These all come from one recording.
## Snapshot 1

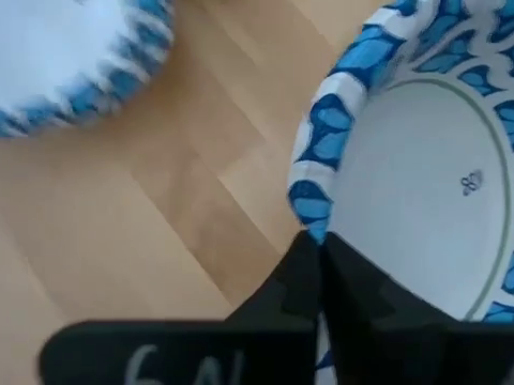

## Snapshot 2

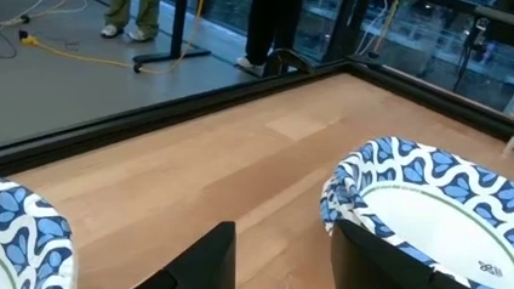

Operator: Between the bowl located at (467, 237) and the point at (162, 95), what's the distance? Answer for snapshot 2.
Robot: 84.8 in
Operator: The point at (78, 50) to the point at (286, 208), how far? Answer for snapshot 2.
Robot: 104.8 in
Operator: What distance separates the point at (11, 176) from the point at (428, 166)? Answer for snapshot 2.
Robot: 13.5 in
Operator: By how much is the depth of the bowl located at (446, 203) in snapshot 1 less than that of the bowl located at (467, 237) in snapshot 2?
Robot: 6.2 in
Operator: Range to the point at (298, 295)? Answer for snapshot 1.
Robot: 2.6 in
